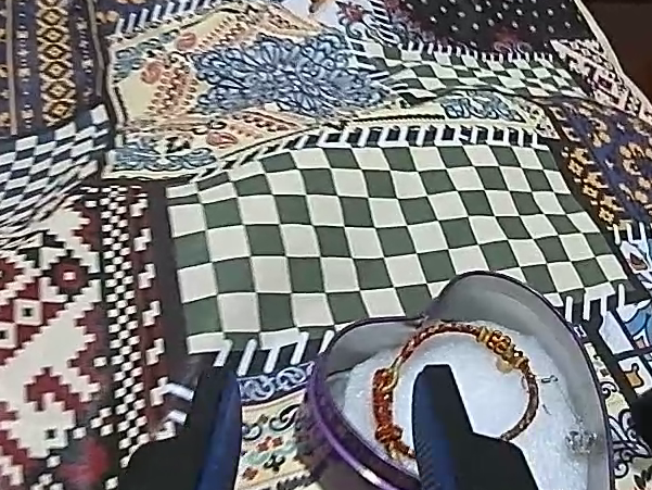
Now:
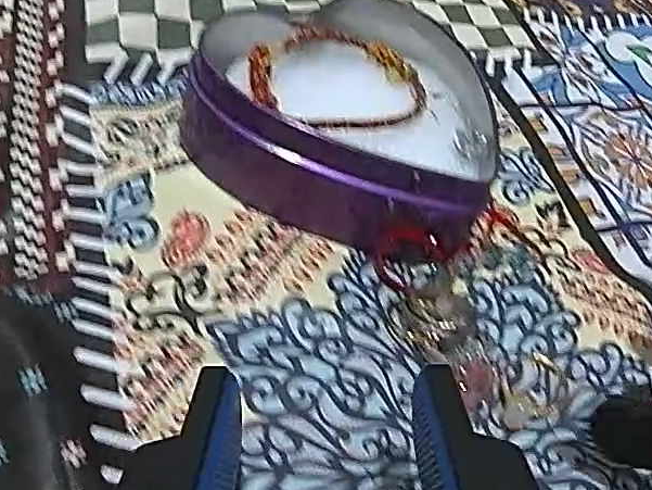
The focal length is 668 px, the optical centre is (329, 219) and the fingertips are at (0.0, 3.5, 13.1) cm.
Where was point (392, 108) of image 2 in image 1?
[508, 414]
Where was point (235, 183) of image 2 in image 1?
out of view
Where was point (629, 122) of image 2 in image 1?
out of view
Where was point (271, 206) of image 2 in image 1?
out of view
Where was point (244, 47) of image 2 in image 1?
[365, 373]
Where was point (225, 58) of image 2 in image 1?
[348, 387]
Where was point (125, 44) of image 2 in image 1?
[228, 331]
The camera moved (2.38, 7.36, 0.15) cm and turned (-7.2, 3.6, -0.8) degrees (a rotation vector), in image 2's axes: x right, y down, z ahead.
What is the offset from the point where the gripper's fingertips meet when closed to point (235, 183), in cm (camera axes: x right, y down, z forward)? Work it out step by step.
Same point in image 1: out of view, so can't triangulate
Depth ≈ 19.5 cm
Right of the camera = (x − centre x) × depth / focal length = (235 − 329) × 19.5 / 668 = -2.7 cm
Down from the camera = (y − centre y) × depth / focal length = (183 − 219) × 19.5 / 668 = -1.1 cm
From the fingertips = (right, down, depth) − fingertips = (-2.7, -1.1, 19.5) − (0.0, 3.5, 13.1) = (-2.7, -4.6, 6.4) cm
Would closing now pinch that exact spot? no
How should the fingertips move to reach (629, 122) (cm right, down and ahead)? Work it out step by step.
Same point in image 1: out of view, so can't triangulate
Depth ≈ 28.8 cm
Right of the camera ≈ 14.0 cm
Down from the camera ≈ -4.6 cm
From the fingertips = (right, down, depth) − fingertips = (14.0, -4.6, 28.8) − (0.0, 3.5, 13.1) = (14.0, -8.1, 15.7) cm
Would closing now pinch that exact spot? no
